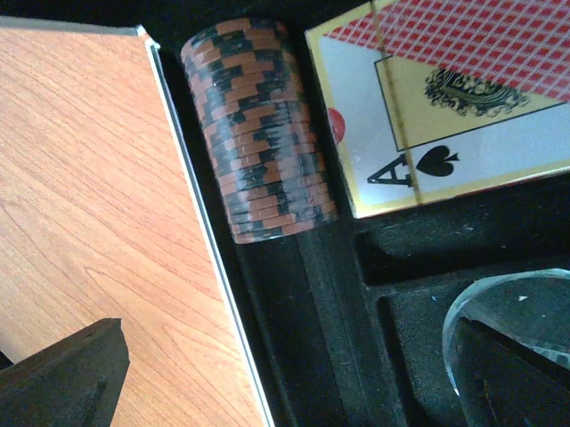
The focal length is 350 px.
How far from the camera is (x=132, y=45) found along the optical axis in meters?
0.172

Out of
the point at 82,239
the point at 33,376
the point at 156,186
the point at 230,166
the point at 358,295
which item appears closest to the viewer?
the point at 33,376

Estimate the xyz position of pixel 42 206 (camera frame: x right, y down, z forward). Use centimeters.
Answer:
(-15.6, -0.4, 22.1)

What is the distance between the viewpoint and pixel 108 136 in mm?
190

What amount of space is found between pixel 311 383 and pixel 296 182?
0.091 m

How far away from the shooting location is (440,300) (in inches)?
5.15

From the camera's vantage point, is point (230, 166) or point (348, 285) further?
point (348, 285)

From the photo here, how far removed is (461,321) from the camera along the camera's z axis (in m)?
0.089

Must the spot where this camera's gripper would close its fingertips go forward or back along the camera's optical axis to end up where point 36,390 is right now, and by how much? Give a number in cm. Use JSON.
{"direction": "back", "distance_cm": 3.3}

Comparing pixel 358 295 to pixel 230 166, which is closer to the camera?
pixel 230 166

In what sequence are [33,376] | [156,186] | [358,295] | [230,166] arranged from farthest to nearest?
[156,186] → [358,295] → [230,166] → [33,376]

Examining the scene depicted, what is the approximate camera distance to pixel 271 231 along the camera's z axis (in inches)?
4.32

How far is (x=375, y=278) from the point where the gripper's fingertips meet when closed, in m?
0.047

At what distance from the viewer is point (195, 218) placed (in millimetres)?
176

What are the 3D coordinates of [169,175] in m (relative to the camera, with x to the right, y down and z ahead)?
(-0.059, -0.019, 0.178)

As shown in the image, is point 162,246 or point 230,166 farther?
point 162,246

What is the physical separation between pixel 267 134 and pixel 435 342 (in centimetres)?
10.2

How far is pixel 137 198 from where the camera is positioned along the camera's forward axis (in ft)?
0.620

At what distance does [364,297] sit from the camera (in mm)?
127

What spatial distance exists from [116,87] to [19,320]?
19.4cm

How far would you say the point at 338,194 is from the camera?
0.124 m

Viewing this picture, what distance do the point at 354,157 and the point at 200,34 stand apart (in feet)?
0.202

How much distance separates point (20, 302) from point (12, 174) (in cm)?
9.3

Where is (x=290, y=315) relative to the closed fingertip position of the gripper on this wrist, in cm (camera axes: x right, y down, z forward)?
(0.1, 0.8, 4.9)

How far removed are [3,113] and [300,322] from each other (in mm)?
229

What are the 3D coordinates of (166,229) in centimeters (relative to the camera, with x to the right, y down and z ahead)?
(-6.3, 0.9, 18.5)

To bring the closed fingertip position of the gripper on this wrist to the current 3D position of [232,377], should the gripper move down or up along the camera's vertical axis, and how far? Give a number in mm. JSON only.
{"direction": "down", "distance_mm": 54}
